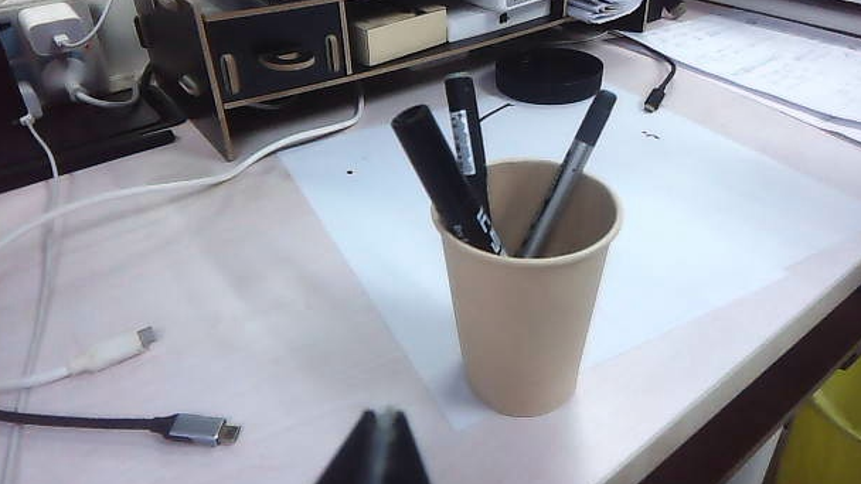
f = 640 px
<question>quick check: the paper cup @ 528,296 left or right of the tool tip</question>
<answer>right</answer>
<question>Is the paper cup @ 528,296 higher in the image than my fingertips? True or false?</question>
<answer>true</answer>
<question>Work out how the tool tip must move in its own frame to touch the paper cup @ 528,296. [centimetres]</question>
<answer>right: 3.7 centimetres / down: 7.3 centimetres / forward: 11.9 centimetres</answer>
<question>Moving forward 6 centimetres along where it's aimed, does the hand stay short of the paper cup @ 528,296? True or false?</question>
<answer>true</answer>
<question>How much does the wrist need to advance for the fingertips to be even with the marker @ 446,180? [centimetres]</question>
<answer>approximately 13.8 centimetres</answer>
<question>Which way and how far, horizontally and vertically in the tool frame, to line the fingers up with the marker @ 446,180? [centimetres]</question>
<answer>right: 0.7 centimetres / down: 3.5 centimetres</answer>
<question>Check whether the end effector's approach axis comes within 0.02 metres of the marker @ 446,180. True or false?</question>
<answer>false</answer>
